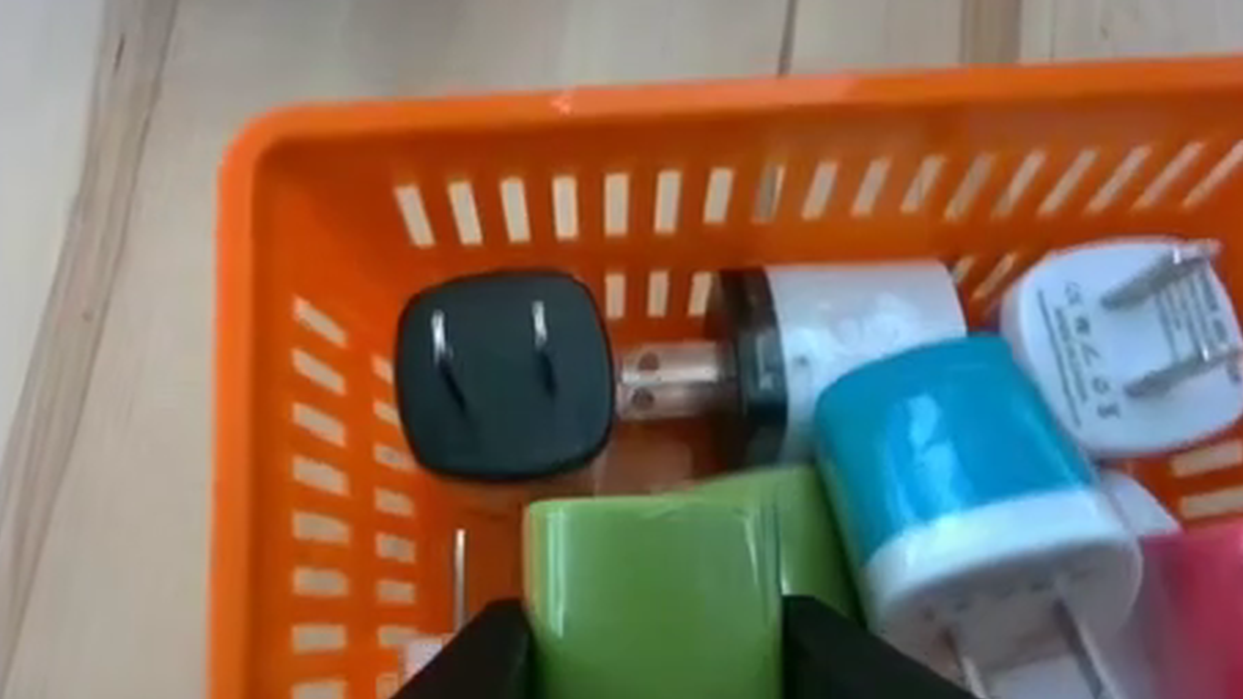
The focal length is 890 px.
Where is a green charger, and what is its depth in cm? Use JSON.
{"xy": [654, 634], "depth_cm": 8.6}
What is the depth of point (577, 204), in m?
0.118
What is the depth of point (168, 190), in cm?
16.6
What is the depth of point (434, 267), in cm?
12.8
